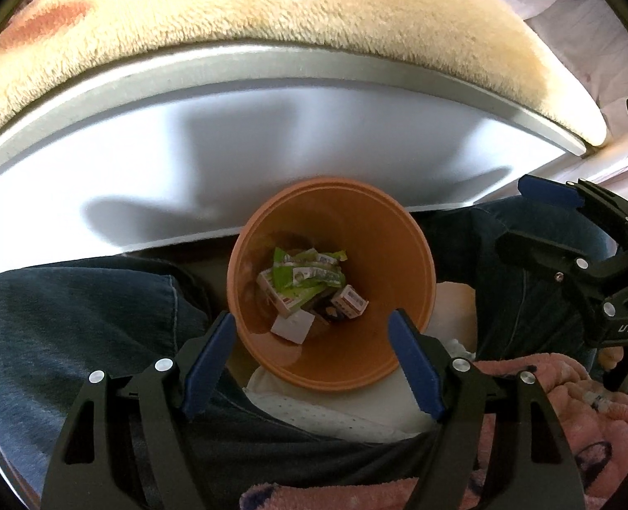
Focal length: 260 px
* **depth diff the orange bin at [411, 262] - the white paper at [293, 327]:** -115 mm
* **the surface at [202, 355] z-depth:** 80 mm
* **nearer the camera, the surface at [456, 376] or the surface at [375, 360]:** the surface at [456, 376]
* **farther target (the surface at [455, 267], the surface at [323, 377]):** the surface at [455, 267]
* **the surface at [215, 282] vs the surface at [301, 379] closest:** the surface at [301, 379]
